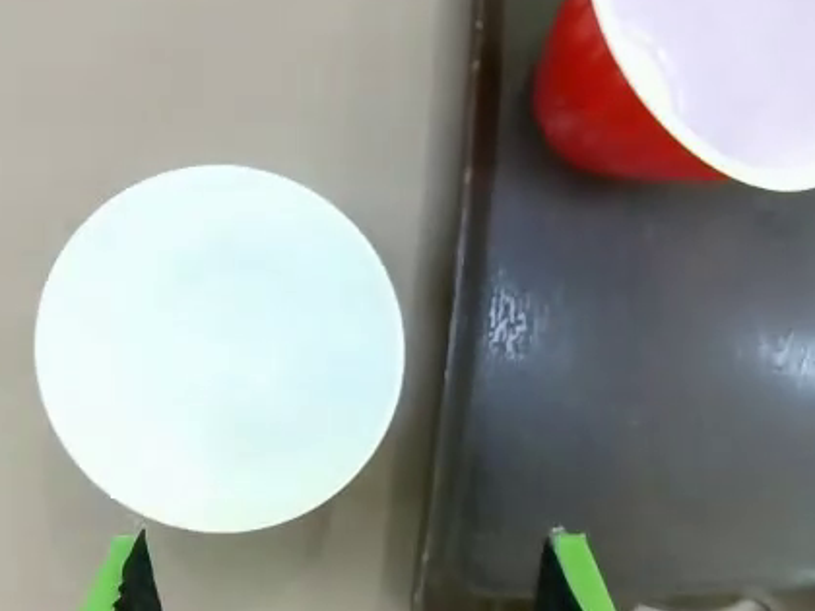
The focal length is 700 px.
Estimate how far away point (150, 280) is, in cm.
21.3
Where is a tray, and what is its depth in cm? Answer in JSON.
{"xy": [678, 404], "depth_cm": 27.4}
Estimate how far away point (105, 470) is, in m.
0.21
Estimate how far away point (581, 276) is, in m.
0.27
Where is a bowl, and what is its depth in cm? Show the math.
Location: (218, 348)
Opposite edges: (35, 349), (404, 349)
Size in the image = 404 - 35 = 369 px
Real size: about 11.5 cm
Distance from the camera = focal length * real size / size in the image = 700 * 11.5 / 369 = 21.8 cm
